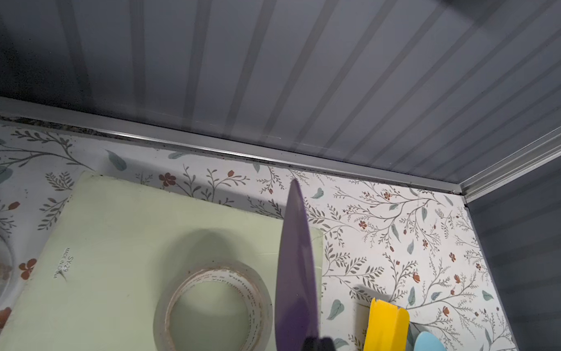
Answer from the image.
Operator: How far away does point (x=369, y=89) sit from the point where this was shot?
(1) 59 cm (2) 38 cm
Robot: 2
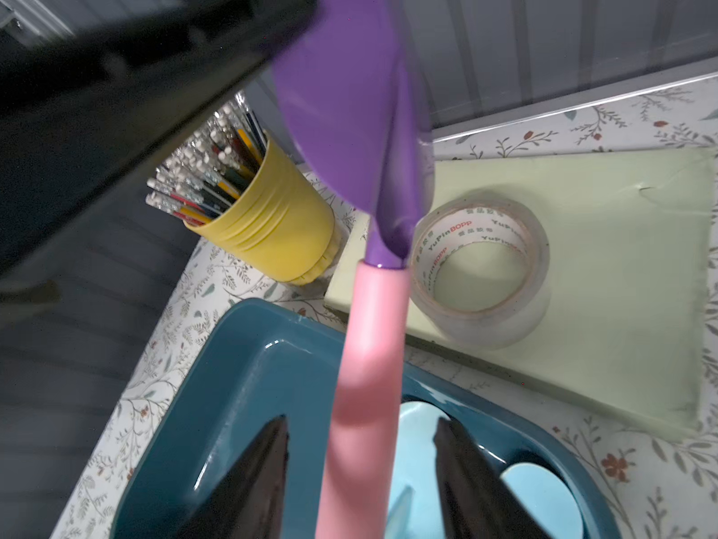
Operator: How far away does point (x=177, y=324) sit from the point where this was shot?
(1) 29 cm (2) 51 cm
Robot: 2
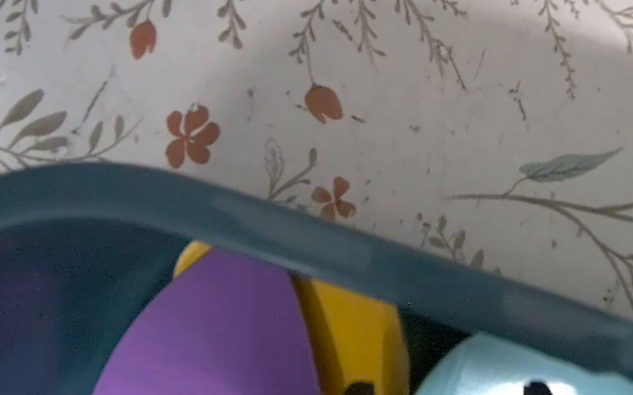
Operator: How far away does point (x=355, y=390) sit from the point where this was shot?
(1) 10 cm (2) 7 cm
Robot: 1
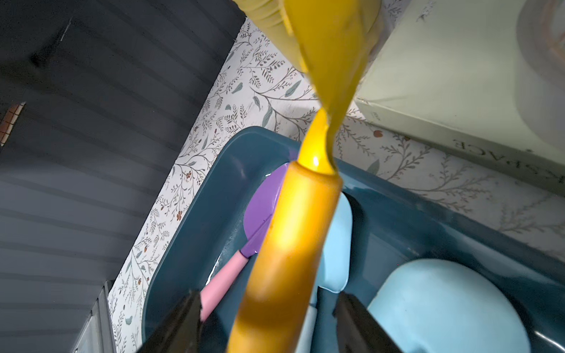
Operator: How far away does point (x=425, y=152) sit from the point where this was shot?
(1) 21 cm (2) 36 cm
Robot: 1
